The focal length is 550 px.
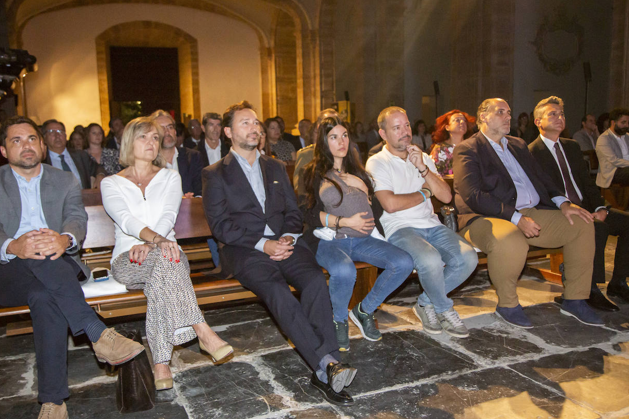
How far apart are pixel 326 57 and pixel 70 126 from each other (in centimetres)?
842

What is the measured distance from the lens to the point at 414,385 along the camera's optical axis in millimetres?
2643

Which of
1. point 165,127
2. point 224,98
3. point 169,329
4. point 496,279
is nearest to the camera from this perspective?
point 169,329

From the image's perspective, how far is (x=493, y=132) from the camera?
3.79 metres

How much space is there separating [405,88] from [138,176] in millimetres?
12822

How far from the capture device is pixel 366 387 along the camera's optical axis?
2.64m

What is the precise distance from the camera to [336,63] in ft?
55.9

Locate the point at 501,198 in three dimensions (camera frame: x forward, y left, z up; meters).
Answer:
(3.73, -1.26, 0.07)

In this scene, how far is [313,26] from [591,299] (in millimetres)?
13402

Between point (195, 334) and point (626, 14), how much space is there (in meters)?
9.83

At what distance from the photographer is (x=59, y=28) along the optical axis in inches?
671

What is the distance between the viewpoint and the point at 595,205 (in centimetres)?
399

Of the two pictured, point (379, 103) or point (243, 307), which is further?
point (379, 103)

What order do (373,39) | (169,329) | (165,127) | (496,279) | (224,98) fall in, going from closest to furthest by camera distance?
(169,329)
(496,279)
(165,127)
(373,39)
(224,98)

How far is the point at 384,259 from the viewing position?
3.18 m

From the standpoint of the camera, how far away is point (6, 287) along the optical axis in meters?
2.59

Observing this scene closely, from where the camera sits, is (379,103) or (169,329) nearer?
(169,329)

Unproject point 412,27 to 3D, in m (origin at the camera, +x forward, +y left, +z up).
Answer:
(15.19, -2.70, 5.02)

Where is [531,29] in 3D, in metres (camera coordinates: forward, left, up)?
(13.31, -5.22, 4.34)

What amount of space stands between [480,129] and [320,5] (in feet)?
41.2

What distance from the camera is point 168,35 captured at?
1850 cm

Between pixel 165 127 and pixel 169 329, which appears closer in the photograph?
pixel 169 329

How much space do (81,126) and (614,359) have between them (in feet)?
21.5
